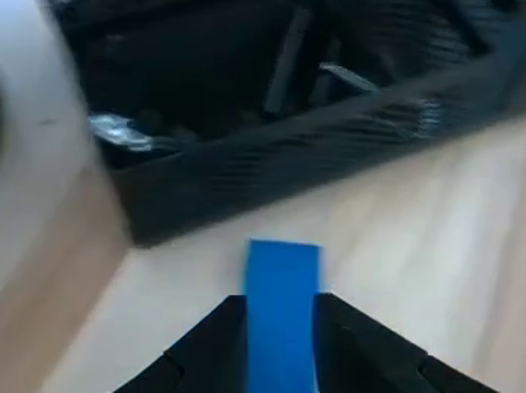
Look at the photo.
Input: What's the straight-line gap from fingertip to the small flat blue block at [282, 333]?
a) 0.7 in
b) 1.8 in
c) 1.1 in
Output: a
